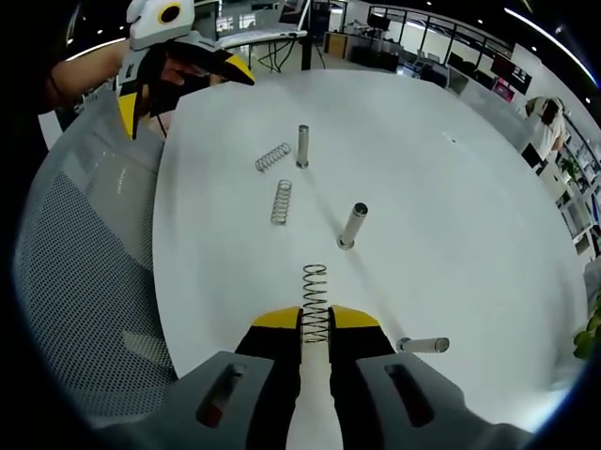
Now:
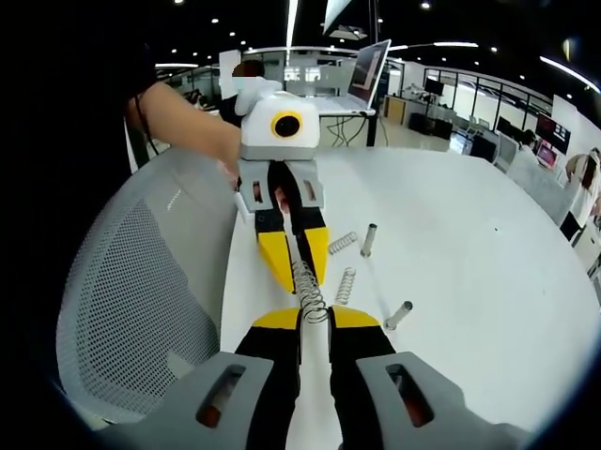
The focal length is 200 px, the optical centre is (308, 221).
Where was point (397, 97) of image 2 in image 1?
[339, 33]
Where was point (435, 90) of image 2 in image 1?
[380, 25]
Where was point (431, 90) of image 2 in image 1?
[376, 25]
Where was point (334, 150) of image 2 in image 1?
[266, 77]
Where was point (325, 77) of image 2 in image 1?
[260, 21]
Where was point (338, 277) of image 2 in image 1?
[271, 194]
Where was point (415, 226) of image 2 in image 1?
[359, 134]
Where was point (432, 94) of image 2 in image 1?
[377, 29]
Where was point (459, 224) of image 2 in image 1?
[410, 133]
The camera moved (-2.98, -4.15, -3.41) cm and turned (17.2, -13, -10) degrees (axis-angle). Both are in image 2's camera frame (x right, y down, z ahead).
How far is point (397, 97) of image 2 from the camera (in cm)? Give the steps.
Match in image 1: (339, 33)
Lens distortion: too large to triangulate
Depth ≈ 397.6 cm
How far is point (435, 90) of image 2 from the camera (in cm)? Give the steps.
Match in image 1: (380, 25)
Lens distortion: too large to triangulate
Depth ≈ 333.5 cm
